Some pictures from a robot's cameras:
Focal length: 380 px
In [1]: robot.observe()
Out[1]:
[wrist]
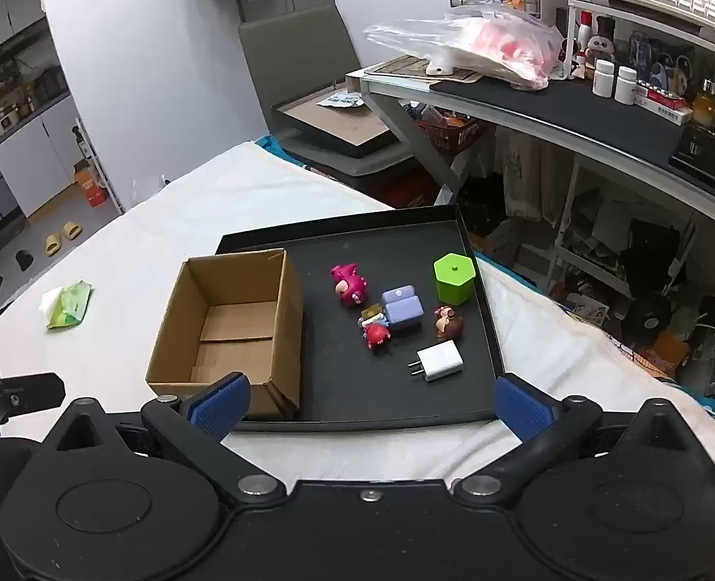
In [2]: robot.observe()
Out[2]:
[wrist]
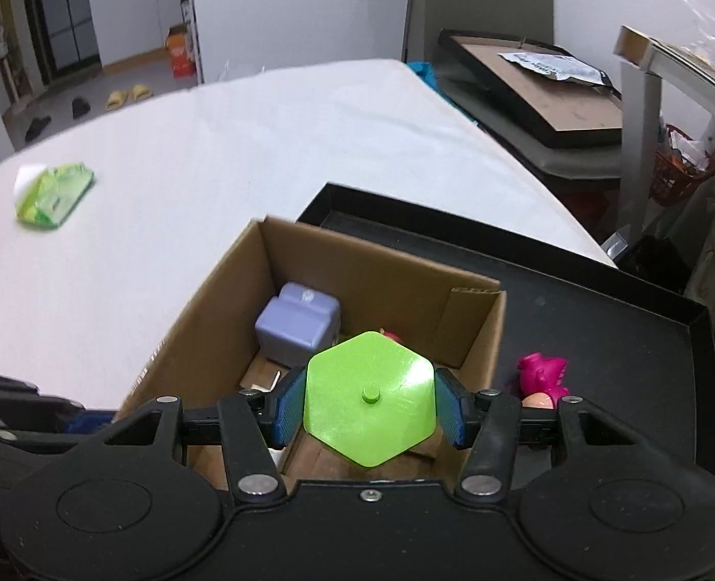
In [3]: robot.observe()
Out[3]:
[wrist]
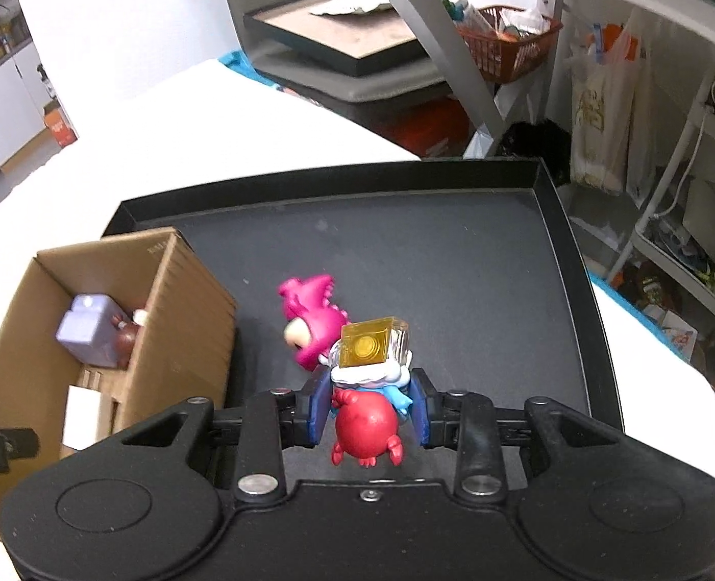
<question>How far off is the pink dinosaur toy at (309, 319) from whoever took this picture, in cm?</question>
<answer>Estimated at 21.8 centimetres.</answer>
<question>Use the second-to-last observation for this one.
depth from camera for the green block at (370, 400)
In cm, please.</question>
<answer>12.3 centimetres, roughly.</answer>
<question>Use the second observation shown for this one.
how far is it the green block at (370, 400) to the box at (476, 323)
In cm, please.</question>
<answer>They're about 10.3 centimetres apart.</answer>
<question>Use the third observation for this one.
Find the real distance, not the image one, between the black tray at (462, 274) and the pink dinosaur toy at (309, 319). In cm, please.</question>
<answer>My estimate is 11.1 centimetres.</answer>
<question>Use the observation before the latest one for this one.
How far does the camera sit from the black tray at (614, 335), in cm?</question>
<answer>About 27.2 centimetres from the camera.</answer>
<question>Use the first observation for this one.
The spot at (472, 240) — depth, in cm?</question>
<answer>Somewhere near 91.9 centimetres.</answer>
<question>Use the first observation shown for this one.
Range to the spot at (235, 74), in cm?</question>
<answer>The depth is 159.0 centimetres.</answer>
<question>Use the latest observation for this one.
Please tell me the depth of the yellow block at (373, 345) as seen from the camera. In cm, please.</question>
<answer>I'd estimate 13.0 centimetres.</answer>
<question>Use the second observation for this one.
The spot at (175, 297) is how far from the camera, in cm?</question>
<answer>Estimated at 29.0 centimetres.</answer>
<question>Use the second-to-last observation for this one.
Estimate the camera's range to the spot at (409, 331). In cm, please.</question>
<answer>Close to 23.4 centimetres.</answer>
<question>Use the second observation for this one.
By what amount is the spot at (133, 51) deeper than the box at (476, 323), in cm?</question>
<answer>163.9 centimetres farther.</answer>
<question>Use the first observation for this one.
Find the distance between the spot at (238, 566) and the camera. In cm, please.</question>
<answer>I'd estimate 3.9 centimetres.</answer>
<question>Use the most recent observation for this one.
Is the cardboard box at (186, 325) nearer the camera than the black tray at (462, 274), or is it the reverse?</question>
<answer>The cardboard box is the nearer one.</answer>
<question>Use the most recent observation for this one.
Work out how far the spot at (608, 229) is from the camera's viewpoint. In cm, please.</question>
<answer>Around 69.3 centimetres.</answer>
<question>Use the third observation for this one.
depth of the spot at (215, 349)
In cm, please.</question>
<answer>About 20.5 centimetres.</answer>
